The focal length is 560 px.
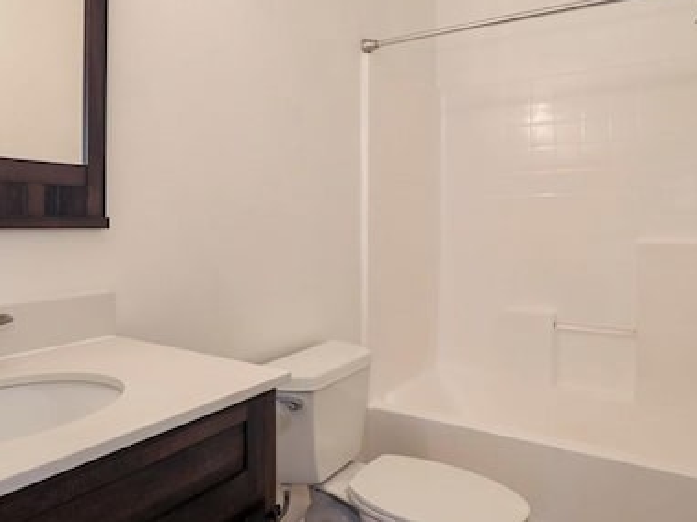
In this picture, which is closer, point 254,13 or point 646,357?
point 254,13

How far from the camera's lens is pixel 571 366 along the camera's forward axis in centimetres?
258

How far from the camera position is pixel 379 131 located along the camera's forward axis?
2.26m

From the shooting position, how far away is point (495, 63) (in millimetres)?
2694

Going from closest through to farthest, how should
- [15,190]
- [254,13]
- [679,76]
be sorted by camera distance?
1. [15,190]
2. [254,13]
3. [679,76]

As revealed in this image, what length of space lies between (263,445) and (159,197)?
661mm

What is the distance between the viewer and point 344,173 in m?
2.06

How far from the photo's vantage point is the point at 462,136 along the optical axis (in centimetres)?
277

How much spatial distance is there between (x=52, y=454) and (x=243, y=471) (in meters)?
0.36

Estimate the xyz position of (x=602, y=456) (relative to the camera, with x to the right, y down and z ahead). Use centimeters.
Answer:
(77, 60, 185)

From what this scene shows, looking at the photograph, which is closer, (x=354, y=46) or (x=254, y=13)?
(x=254, y=13)

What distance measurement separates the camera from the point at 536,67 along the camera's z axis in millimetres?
2618

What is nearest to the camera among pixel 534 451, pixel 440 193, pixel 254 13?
pixel 254 13

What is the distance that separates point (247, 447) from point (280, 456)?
0.68 metres

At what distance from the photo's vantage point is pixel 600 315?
8.31 feet

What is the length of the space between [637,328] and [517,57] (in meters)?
1.31

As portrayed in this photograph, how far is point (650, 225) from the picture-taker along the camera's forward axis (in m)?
2.44

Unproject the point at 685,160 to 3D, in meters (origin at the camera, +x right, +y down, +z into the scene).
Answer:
(1.35, -0.41, 2.38)

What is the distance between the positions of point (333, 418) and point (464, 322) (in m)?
1.35

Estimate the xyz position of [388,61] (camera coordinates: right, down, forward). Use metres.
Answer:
(0.16, -0.84, 2.30)

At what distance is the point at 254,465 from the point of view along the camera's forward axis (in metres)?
0.94

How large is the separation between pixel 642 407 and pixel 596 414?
0.17 meters

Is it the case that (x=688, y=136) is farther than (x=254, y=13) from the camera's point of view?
Yes
